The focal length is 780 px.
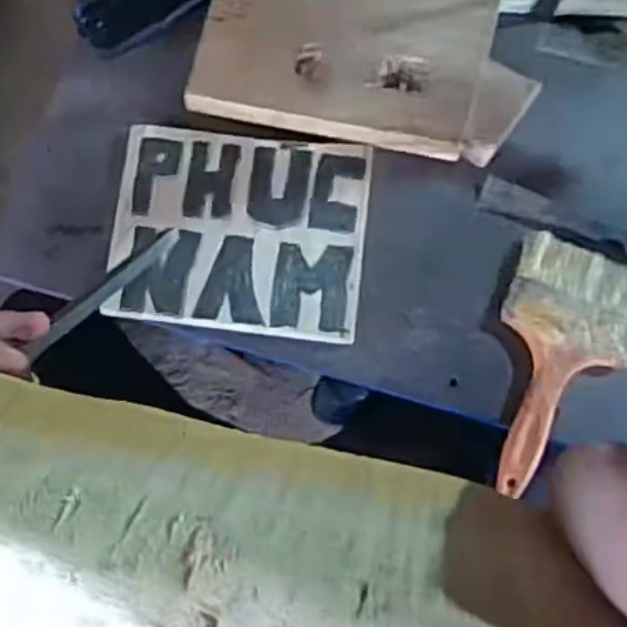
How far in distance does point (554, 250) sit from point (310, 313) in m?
0.18

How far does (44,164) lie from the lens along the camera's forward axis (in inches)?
22.71

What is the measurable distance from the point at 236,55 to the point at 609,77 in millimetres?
290

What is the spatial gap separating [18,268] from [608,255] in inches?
16.86

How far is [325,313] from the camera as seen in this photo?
1.829 ft

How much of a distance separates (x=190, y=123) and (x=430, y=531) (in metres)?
0.50

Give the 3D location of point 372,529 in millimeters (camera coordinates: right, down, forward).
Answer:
(9, 36, 130)

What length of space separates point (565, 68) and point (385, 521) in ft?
1.91

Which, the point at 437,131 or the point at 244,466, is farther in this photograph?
the point at 437,131

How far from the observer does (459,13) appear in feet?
2.00

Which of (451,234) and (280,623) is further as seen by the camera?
(451,234)

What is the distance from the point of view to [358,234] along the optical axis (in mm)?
577

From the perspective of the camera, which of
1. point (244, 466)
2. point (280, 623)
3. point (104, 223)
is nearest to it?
point (280, 623)

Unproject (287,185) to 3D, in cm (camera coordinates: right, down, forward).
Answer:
(-2.2, -9.2, 58.1)

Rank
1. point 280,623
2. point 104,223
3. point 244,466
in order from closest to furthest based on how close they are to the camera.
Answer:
point 280,623, point 244,466, point 104,223

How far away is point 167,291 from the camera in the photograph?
54.7 cm

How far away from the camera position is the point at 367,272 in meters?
0.57

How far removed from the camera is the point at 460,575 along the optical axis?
0.12m

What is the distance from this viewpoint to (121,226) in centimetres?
55.7

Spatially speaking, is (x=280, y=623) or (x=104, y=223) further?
(x=104, y=223)

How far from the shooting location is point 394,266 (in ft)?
1.89

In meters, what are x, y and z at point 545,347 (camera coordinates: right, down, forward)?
(0.156, 0.026, 0.565)
